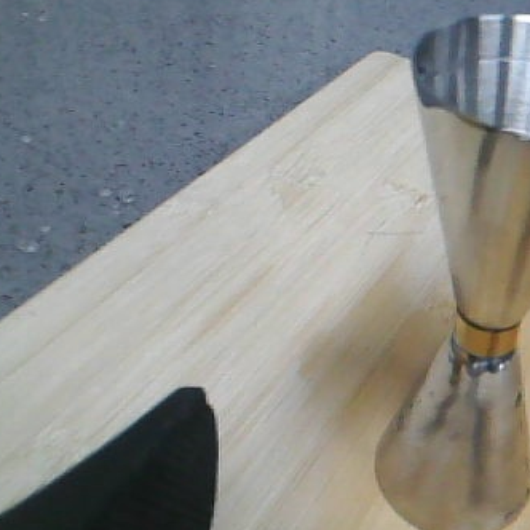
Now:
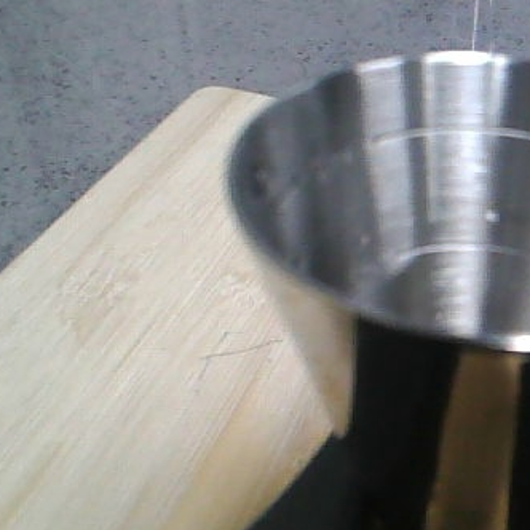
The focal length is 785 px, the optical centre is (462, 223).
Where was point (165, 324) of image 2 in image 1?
[342, 207]
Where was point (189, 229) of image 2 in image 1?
[361, 148]
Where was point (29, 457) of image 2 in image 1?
[252, 269]
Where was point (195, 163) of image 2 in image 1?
[368, 104]
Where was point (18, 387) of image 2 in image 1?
[244, 227]
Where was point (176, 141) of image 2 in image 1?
[354, 86]
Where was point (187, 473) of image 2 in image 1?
[355, 299]
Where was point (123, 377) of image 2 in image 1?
[314, 234]
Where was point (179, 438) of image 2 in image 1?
[350, 277]
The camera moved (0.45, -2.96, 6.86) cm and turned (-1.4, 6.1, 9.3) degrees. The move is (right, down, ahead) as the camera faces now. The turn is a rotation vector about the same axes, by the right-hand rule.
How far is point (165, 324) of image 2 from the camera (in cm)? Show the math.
In image 1: (342, 207)
Lens distortion: small
With the camera's turn undone = (342, 207) rotated by (1.4, -6.1, -9.3) degrees = (252, 214)
Parallax in y = 214 - 324 = -110 px
Pixels from centre = 214 - 223 = -9 px
Depth = (focal length * move down - pixels from centre * move ahead) / parallax = (785 * (-2.96) - (-9) * 6.86) / (-110) = (-2323.6 - (-61.74)) / (-110) = -2261.86 / (-110) = 20.6 cm
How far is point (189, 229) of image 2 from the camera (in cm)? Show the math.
In image 1: (361, 148)
Lens distortion: small
With the camera's turn undone = (361, 148) rotated by (1.4, -6.1, -9.3) degrees = (262, 152)
Parallax in y = 152 - 229 = -77 px
Pixels from centre = 152 - 223 = -71 px
Depth = (focal length * move down - pixels from centre * move ahead) / parallax = (785 * (-2.96) - (-71) * 6.86) / (-77) = (-2323.6 - (-487.06)) / (-77) = -1836.54 / (-77) = 23.9 cm
